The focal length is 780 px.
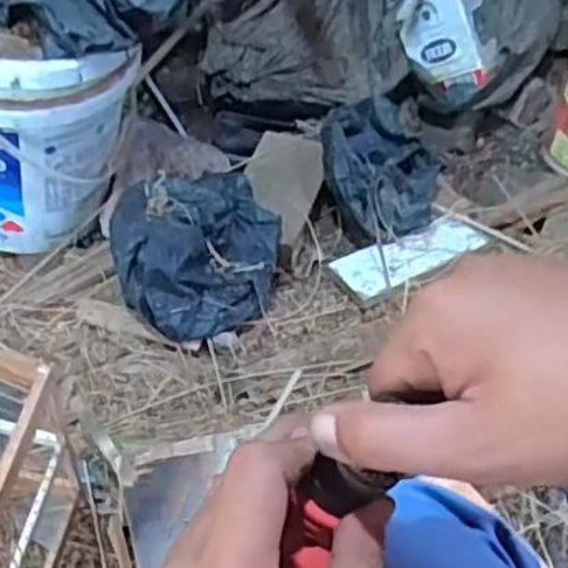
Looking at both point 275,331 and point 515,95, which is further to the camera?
point 515,95

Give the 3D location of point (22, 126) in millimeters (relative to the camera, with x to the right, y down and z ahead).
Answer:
(-312, -186, 946)

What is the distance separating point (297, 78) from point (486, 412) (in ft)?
3.851

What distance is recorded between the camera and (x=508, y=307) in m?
0.259

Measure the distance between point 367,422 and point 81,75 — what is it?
0.769 meters

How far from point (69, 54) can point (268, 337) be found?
0.444 metres

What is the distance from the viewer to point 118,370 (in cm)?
103.6

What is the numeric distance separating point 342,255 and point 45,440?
1.890 ft

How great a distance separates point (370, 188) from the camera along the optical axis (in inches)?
47.03

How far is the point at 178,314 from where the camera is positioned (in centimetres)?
102.2

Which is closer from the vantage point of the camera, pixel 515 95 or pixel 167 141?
pixel 167 141

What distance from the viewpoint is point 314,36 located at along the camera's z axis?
1.388 m

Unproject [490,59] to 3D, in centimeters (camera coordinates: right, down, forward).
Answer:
(32.9, -35.6, 132.6)

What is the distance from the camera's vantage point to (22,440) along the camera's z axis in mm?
589

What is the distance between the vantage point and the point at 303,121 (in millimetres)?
1349

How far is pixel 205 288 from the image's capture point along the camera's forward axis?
3.552ft

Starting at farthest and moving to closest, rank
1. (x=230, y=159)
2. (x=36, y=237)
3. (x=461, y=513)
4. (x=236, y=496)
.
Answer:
1. (x=230, y=159)
2. (x=36, y=237)
3. (x=461, y=513)
4. (x=236, y=496)

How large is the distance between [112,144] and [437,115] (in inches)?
22.23

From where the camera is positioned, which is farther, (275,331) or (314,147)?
(314,147)

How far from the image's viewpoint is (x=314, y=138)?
1290 mm

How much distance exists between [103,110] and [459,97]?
24.14 inches

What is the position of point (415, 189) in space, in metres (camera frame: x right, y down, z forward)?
(0.193, -0.137, 1.197)

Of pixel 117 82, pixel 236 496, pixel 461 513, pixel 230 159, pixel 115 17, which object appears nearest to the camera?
pixel 236 496
